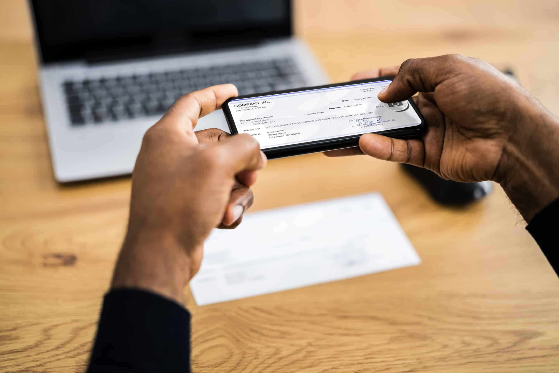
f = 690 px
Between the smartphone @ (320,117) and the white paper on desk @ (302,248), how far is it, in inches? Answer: 5.0
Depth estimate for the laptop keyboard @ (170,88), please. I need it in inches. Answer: 29.1
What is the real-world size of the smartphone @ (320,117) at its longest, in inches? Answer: 6.2
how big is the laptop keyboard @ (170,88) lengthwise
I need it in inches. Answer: 9.7
